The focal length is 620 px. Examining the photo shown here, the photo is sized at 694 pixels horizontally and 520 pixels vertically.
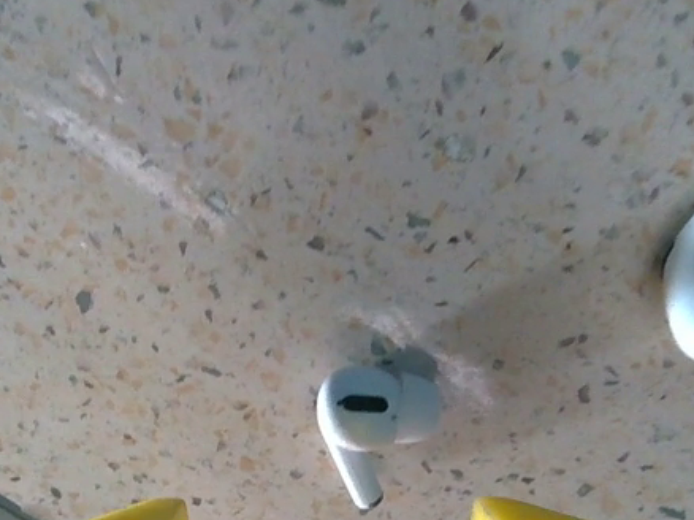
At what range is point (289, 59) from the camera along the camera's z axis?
0.10 m

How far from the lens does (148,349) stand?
0.12 meters

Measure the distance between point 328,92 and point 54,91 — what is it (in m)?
0.05

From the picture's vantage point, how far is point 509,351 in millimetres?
113

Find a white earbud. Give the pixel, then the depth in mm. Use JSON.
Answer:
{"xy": [368, 417], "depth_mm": 108}

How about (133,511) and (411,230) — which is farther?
(411,230)

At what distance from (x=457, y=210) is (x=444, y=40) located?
0.087 feet

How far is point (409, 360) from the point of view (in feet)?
0.38

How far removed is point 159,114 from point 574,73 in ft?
0.22

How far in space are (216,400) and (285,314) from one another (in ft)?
0.08

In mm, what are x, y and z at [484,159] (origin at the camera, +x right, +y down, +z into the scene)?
(22, -16, 102)

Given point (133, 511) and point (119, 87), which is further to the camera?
point (119, 87)

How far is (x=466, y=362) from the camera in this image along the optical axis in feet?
0.38

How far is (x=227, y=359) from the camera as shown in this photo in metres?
0.12

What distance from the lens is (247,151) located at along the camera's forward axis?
105 mm

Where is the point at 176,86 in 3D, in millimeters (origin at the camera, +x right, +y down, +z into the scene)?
(-28, -28, 103)

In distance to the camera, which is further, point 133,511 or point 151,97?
point 151,97

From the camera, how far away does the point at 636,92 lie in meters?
0.10
